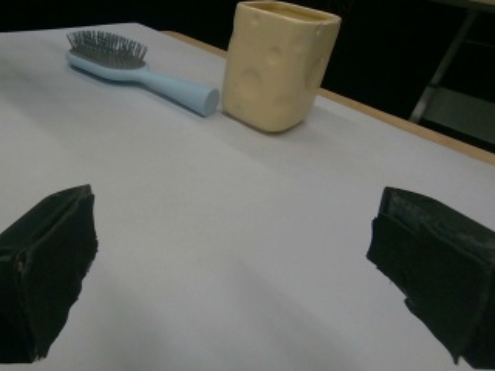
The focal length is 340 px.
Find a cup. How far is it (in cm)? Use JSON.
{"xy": [285, 34], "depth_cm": 28.8}
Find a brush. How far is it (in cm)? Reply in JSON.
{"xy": [104, 54], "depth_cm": 40.9}
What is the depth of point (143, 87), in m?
0.41
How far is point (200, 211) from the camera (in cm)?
23.9
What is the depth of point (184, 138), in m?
0.32
